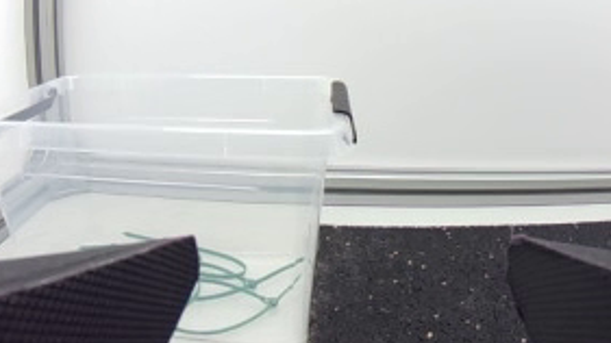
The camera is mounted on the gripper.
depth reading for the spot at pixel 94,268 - 7.1 cm
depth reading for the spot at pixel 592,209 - 57.8 cm
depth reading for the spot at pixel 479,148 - 62.5 cm
